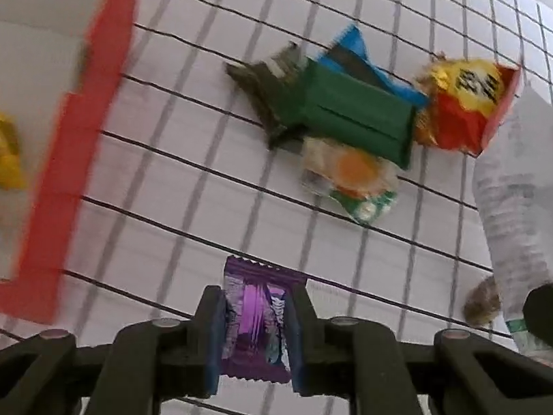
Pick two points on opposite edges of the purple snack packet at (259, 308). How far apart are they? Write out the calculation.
True span: about 3.1 cm
Edge pixels: (248, 379), (267, 264)
Span in the image = sqrt((267 - 248)^2 + (379 - 264)^2) = 117 px
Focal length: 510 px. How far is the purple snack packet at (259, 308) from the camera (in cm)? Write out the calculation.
Depth = focal length * true span / span in the image = 510 * 3.1 / 117 = 13.5 cm
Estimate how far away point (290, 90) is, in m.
0.332
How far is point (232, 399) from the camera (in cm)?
27.1
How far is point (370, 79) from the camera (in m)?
0.344
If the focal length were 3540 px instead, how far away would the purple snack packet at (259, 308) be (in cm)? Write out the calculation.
Depth = focal length * true span / span in the image = 3540 * 3.1 / 117 = 93.8 cm
